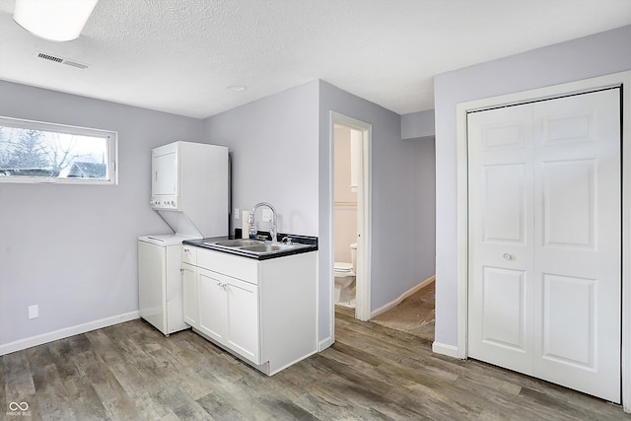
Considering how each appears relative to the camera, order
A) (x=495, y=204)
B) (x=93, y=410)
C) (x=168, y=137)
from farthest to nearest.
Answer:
(x=168, y=137), (x=495, y=204), (x=93, y=410)

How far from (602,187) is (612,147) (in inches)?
9.9

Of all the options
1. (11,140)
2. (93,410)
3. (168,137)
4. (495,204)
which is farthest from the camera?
(168,137)

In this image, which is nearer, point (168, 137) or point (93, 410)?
point (93, 410)

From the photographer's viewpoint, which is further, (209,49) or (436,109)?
(436,109)

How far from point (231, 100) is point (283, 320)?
2.25 m

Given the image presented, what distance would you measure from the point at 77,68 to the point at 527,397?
3995 millimetres

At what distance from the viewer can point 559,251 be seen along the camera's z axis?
2178 mm

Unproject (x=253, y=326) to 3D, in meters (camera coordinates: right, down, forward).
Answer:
(-0.45, 0.85, 2.35)

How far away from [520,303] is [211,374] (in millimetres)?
2319

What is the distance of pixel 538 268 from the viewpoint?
2.26m

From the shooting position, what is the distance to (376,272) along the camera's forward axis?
3.59 meters

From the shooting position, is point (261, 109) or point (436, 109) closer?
point (436, 109)

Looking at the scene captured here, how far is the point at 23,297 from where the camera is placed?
2.86m

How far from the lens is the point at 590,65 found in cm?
205

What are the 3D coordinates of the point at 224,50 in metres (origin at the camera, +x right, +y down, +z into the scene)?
(-0.63, -1.10, 2.22)

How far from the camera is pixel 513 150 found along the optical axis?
2328mm

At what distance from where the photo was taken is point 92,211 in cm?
326

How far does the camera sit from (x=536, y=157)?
223cm

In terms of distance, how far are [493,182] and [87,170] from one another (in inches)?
148

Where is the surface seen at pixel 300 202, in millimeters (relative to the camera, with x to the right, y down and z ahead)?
(-136, -70, 2877)

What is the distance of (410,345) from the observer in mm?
2881

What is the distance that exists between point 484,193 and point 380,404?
1671 mm
